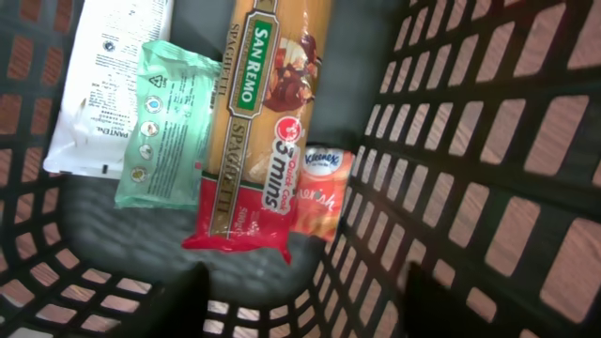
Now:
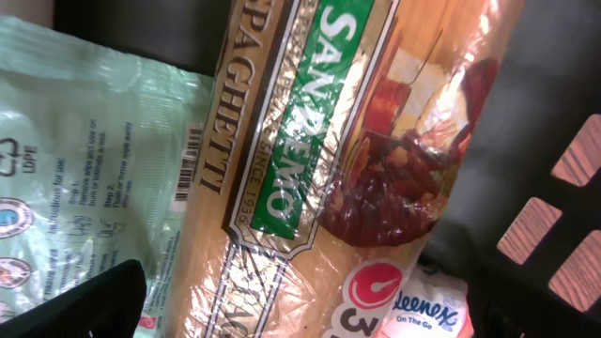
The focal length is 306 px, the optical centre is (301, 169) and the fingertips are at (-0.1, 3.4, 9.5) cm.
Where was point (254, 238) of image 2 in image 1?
[239, 111]
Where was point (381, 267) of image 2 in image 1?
[288, 120]
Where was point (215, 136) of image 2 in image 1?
[223, 75]
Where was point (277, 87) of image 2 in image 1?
[242, 55]
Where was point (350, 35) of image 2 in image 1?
[266, 36]
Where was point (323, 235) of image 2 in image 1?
[264, 108]
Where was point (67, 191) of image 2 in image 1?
[173, 96]
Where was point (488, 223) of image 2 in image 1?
[361, 125]
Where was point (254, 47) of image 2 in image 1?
[234, 43]
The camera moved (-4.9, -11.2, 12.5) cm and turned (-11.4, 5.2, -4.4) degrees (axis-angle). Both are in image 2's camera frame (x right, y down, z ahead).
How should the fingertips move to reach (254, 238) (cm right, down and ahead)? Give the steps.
In image 1: (239, 111)
Lens distortion: small
With the camera's turn undone = (239, 111) rotated by (11.4, -5.2, 4.4) degrees = (212, 36)
Disparity in y = 36 - 238 = -202 px
Pixels from centre = 36 - 169 = -133 px
Depth = (focal length * move down - pixels from centre * move ahead) / disparity = (306 * (-11.2) - (-133) * 12.5) / (-202) = (-3427.2 - (-1662.5)) / (-202) = -1764.7 / (-202) = 8.7 cm
Right of the camera = (x - centre x) * depth / focal length = (254 - 301) * 8.7 / 306 = -1.3 cm
Down from the camera = (y - centre y) * depth / focal length = (238 - 169) * 8.7 / 306 = 2.0 cm
From the fingertips = (right, down, depth) - fingertips = (-1.3, 2.0, 8.7) - (-0.1, 3.4, 9.5) = (-1.2, -1.4, -0.8) cm
Between the fingers? maybe
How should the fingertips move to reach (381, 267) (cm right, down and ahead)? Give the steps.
In image 1: (288, 120)
Lens distortion: small
With the camera's turn undone = (288, 120) rotated by (11.4, -5.2, 4.4) degrees = (265, 52)
Disparity in y = 52 - 267 = -215 px
Pixels from centre = 52 - 169 = -117 px
Depth = (focal length * move down - pixels from centre * move ahead) / disparity = (306 * (-11.2) - (-117) * 12.5) / (-215) = (-3427.2 - (-1462.5)) / (-215) = -1964.7 / (-215) = 9.1 cm
Right of the camera = (x - centre x) * depth / focal length = (381 - 301) * 9.1 / 306 = 2.4 cm
Down from the camera = (y - centre y) * depth / focal length = (267 - 169) * 9.1 / 306 = 2.9 cm
From the fingertips = (right, down, depth) - fingertips = (2.4, 2.9, 9.1) - (-0.1, 3.4, 9.5) = (2.5, -0.5, -0.4) cm
Between the fingers? maybe
